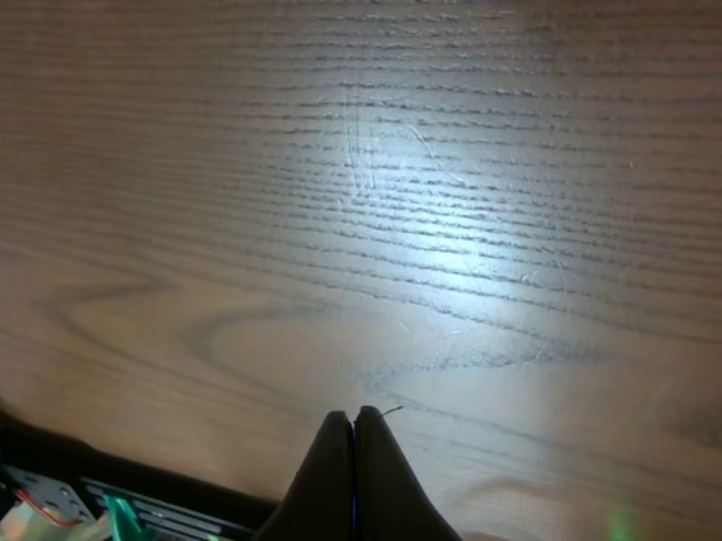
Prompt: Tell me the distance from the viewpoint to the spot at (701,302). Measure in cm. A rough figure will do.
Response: About 16 cm from the camera.

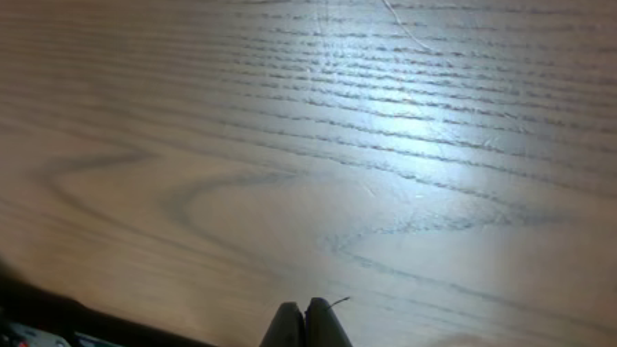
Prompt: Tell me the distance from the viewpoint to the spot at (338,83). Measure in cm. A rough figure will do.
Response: About 17 cm from the camera.

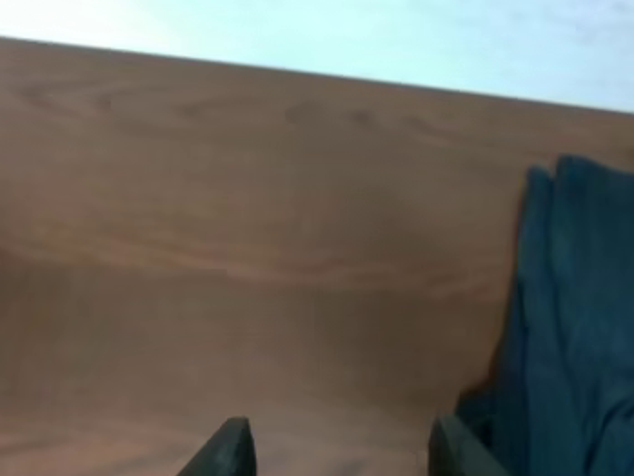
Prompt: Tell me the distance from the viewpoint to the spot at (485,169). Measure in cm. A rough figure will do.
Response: About 76 cm from the camera.

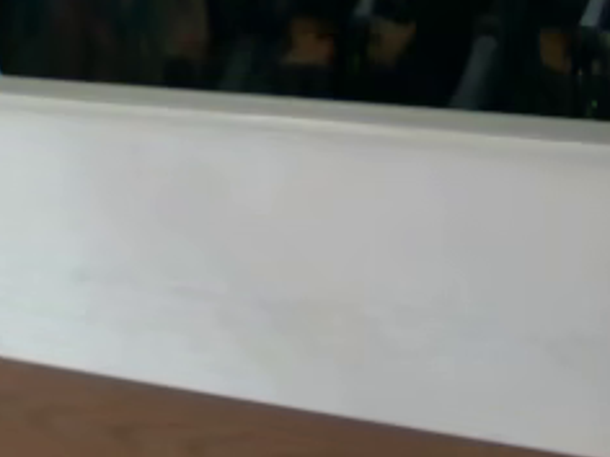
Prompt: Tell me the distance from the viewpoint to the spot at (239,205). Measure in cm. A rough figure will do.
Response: About 96 cm from the camera.

